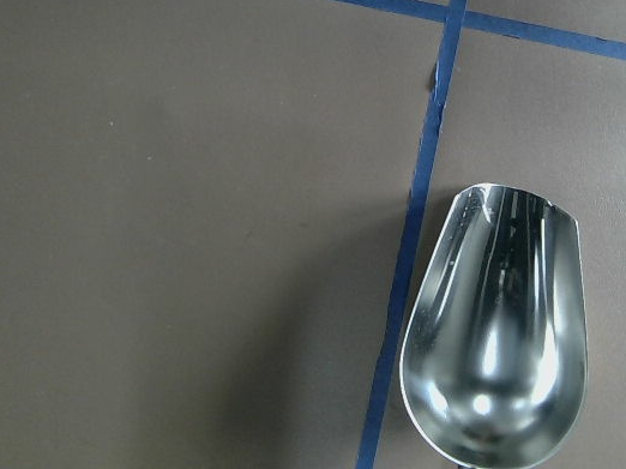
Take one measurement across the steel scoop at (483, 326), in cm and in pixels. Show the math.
Physical size ≈ 9.9 cm
Edges: (407, 326), (585, 326)
Size in the image = 585 − 407 = 178 px
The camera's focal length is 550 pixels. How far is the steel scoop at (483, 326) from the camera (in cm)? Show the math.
Depth = focal length × physical size / size in the image = 550 × 9.9 / 178 = 30.6 cm
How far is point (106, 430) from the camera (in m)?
0.320
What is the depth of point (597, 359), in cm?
32.7
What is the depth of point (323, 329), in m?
0.323
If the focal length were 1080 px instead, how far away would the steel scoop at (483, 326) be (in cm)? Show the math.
Depth = focal length × physical size / size in the image = 1080 × 9.9 / 178 = 60.1 cm
